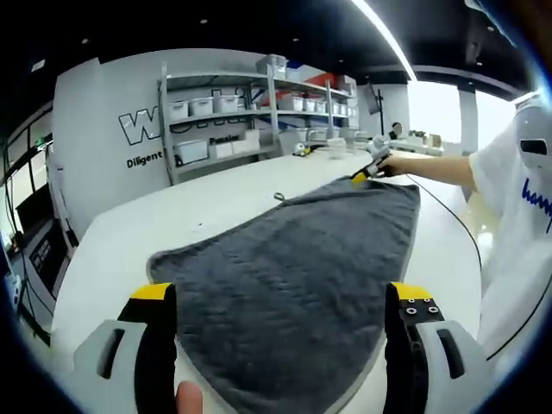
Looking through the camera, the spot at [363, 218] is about 37.6 cm away.
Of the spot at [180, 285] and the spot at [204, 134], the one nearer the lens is the spot at [180, 285].
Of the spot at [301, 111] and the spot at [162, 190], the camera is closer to the spot at [162, 190].
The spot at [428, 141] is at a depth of 255.1 cm.
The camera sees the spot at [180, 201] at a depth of 62.5 cm.
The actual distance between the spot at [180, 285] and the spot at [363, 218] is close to 37.7 cm.
